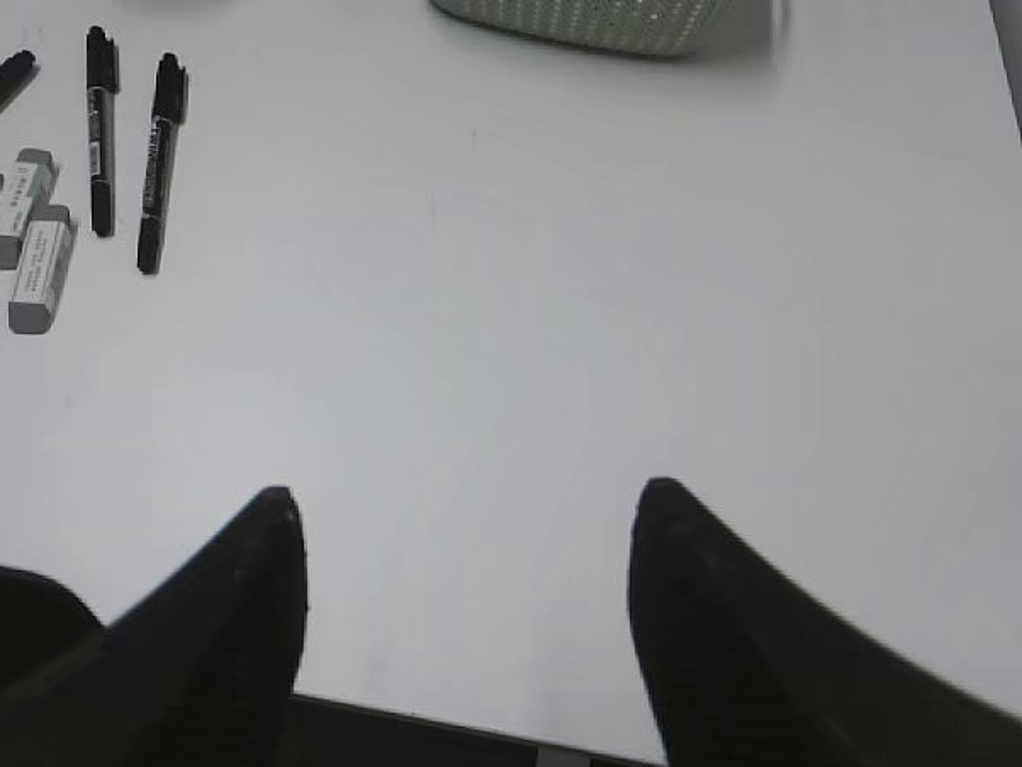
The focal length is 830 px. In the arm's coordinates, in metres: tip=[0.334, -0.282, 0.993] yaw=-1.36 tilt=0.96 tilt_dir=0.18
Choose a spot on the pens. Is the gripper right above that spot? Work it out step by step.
Pens: pixel (102, 139)
Spot straight below the gripper: (440, 745)
Offset right in the image ≈ -0.170 m
Offset up in the image ≈ 0.276 m
Image right, in the arm's axes = (cos(yaw), sin(yaw)) = (cos(-1.36), sin(-1.36)) = (0.209, -0.978)
Image up, in the arm's axes = (-sin(yaw), cos(yaw)) = (0.978, 0.209)
Move = offset right × image right + offset up × image up = -0.170 × (0.209, -0.978) + 0.276 × (0.978, 0.209) = (0.234, 0.224) m
New position = tip + move = (0.334, -0.282) + (0.234, 0.224) = (0.568, -0.058) m
Length of the move = √(0.234² + 0.224²) = 0.324 m
Lined up (within 0.02 m)? 0.324 ≥ 0.02, so no
